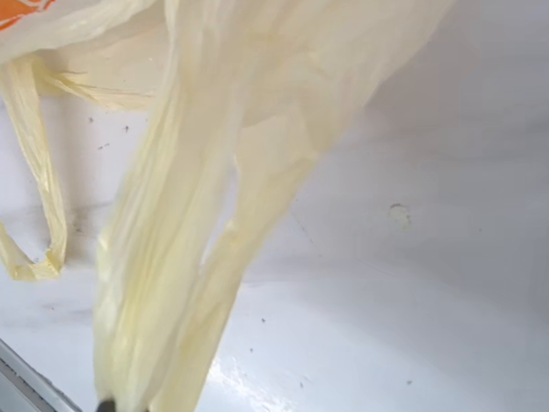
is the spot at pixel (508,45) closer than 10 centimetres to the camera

Nope

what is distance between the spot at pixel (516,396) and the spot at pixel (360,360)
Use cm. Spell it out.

Five centimetres

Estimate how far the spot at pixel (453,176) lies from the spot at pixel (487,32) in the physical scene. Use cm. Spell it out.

Six centimetres

